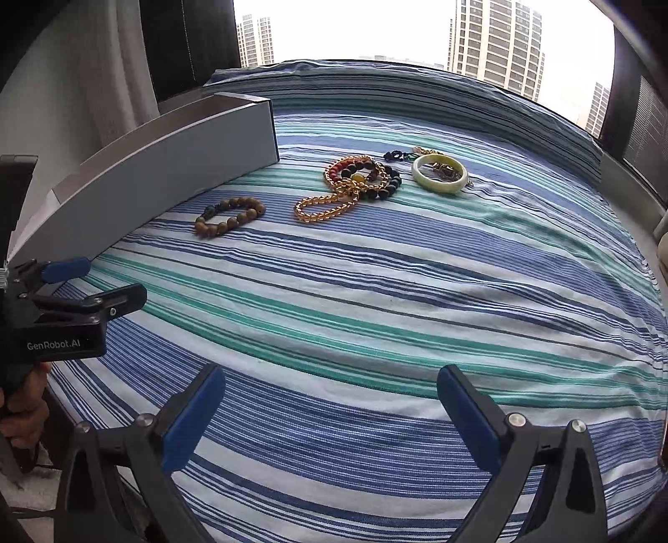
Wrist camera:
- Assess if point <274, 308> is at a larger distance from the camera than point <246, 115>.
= no
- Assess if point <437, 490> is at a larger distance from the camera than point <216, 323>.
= no
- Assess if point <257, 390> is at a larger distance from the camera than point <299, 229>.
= no
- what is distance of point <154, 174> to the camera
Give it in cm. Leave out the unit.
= 23.4
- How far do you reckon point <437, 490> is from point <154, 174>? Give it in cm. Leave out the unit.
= 40.6
